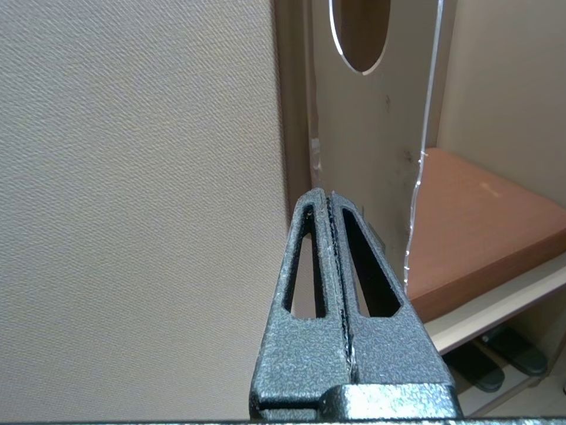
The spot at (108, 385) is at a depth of 9.1 inches.
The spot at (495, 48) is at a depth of 33.5 inches.
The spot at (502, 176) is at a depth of 36.5 inches.
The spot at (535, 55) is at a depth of 30.5 inches.
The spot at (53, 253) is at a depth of 7.1 inches.
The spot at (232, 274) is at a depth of 9.3 inches.
